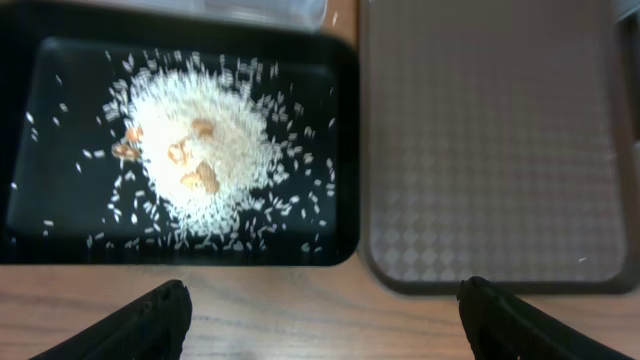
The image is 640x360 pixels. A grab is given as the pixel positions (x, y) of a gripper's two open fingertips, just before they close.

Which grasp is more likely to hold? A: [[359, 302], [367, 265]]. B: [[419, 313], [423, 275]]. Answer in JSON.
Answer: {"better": "B", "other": "slips"}

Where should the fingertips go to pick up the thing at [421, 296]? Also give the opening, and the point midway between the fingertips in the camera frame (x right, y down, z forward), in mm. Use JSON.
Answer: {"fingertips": [[406, 312], [412, 276]], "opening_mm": 30, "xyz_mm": [74, 97, 276]}

